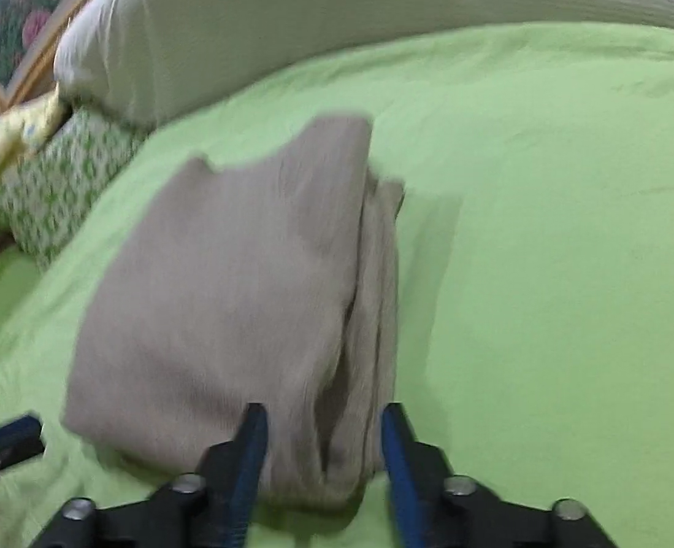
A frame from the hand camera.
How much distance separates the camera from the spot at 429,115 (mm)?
~325 mm

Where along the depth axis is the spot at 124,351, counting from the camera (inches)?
~7.3 in

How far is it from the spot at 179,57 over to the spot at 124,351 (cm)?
~51.7 cm

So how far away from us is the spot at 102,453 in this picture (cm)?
~21.4 cm

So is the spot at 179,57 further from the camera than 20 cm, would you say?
yes

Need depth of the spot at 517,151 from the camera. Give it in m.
~0.249 m

